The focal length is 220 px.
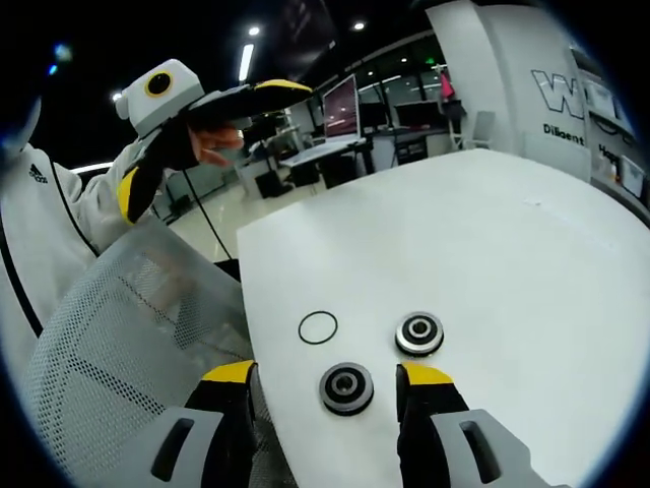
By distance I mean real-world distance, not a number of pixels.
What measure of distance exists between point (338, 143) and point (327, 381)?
743mm

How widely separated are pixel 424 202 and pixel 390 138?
1837 mm

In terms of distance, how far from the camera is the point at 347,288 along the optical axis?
0.842ft

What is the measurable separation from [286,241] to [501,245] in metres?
0.37

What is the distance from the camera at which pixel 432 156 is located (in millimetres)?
1959

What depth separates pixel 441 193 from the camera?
0.42 meters

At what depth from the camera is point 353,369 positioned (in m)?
0.15

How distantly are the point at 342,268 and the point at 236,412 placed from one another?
0.24 m

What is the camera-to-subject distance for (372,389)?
140 millimetres

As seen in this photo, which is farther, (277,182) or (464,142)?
(277,182)

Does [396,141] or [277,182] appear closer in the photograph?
[396,141]

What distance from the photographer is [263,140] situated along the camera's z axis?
130.65 inches

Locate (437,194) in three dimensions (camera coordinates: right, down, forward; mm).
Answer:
(242, -142, 416)

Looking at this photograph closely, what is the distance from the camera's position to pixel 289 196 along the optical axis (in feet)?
10.96

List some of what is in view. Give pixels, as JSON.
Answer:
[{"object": "loose black rubber ring", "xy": [318, 327]}]

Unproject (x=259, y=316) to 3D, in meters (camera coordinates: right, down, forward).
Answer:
(-0.086, 0.073, 0.254)

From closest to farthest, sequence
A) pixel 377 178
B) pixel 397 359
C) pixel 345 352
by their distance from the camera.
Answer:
pixel 397 359
pixel 345 352
pixel 377 178

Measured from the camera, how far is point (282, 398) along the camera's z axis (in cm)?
15.9
